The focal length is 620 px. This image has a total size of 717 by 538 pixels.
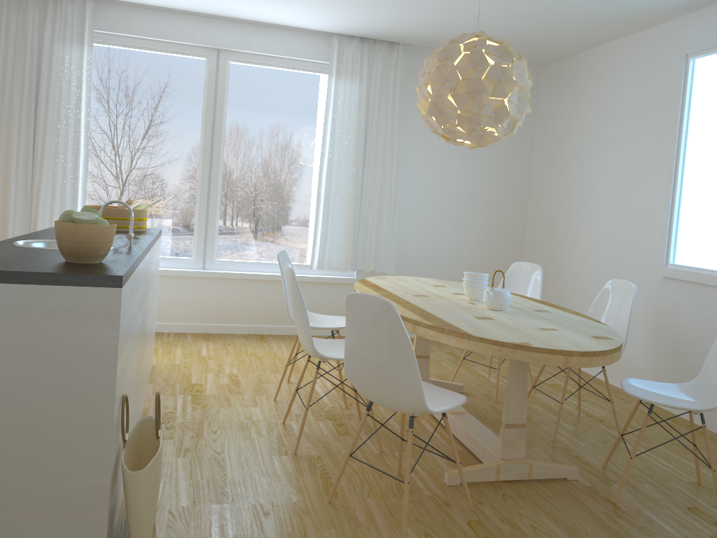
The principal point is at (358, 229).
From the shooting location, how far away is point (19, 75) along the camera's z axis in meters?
4.86

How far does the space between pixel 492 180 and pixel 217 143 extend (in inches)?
103

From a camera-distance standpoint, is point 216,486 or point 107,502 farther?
point 216,486

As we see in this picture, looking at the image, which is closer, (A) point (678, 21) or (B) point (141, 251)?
(B) point (141, 251)

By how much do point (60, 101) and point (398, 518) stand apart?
4137 mm

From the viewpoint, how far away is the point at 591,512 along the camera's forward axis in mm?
2647

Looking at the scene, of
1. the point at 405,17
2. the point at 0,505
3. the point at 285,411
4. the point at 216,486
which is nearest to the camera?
the point at 0,505

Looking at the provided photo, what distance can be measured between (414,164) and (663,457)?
10.7 ft

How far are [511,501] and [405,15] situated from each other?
11.6 feet

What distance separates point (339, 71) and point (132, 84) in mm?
1776

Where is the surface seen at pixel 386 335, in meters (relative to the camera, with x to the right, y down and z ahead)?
(0.10, 0.39, 2.29)

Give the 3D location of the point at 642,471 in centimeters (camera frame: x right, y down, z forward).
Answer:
(144, 122, 314)

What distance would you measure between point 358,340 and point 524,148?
13.8 ft

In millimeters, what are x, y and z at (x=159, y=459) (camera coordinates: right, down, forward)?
(-700, 809, 2186)

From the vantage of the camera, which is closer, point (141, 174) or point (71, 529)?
point (71, 529)

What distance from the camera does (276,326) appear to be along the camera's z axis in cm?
556

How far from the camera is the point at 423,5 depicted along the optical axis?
4515mm

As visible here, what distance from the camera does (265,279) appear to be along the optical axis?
5.46 meters

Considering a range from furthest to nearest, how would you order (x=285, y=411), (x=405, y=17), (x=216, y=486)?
(x=405, y=17), (x=285, y=411), (x=216, y=486)

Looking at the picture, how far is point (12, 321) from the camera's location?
6.20 feet

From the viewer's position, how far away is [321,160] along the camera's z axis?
5557 mm

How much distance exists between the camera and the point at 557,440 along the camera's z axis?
3.47 metres

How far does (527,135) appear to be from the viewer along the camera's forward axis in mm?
6081
